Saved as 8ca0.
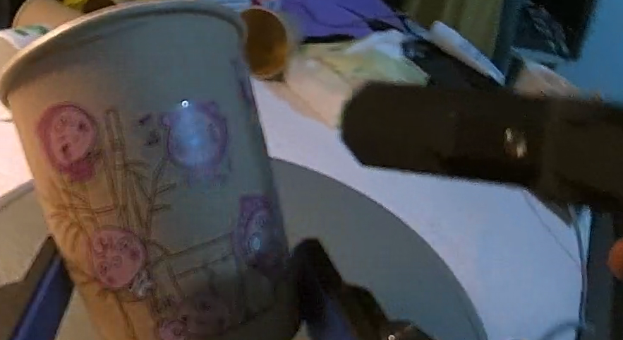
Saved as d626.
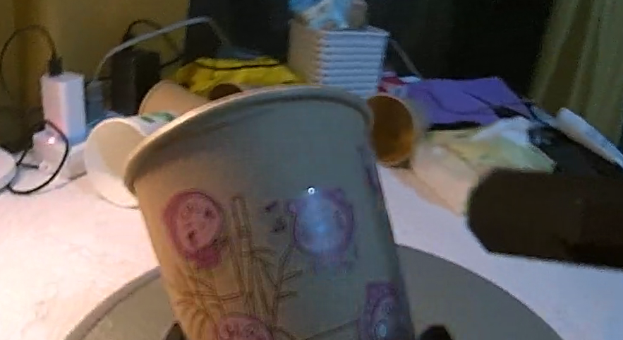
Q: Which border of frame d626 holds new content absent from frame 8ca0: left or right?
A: left
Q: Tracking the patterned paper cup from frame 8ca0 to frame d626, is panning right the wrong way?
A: no
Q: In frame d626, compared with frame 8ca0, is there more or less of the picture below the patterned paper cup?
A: less
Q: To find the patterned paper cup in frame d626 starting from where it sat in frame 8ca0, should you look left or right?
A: right
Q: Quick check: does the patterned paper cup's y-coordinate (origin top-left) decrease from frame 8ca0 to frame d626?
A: no
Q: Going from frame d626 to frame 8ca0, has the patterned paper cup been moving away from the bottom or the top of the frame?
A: the bottom
